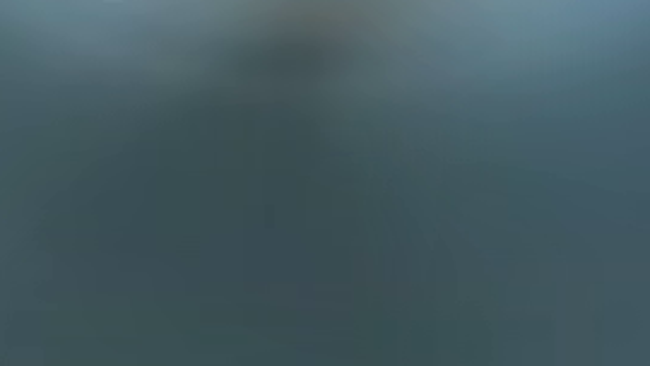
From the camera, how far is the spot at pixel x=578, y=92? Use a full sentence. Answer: Relative to the camera, the spot at pixel x=578, y=92 sits at a depth of 97 millimetres.
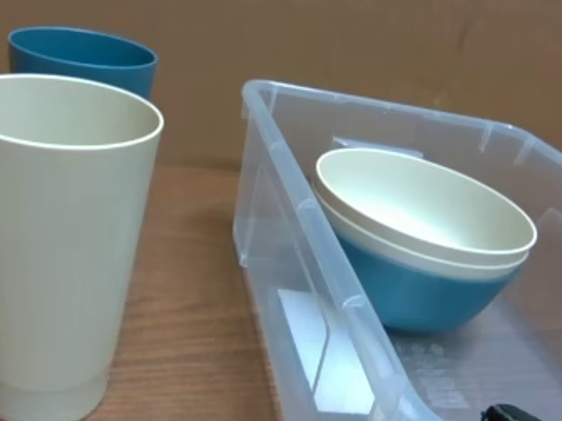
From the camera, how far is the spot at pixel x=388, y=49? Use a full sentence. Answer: Relative to the camera, the spot at pixel x=388, y=49 sits at a depth of 609 millimetres.
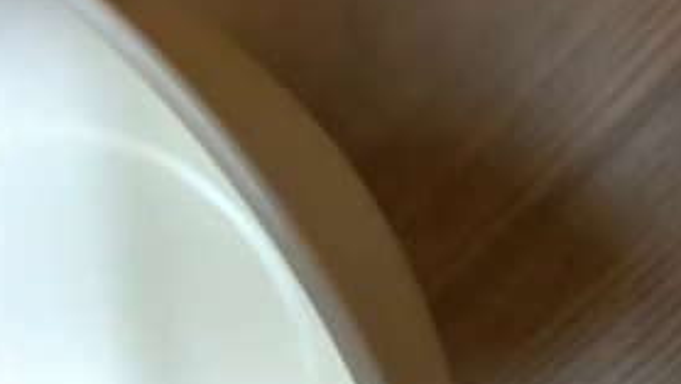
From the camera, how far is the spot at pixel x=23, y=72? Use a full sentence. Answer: Relative to the camera, the spot at pixel x=23, y=72 sits at a depth of 153 millimetres.
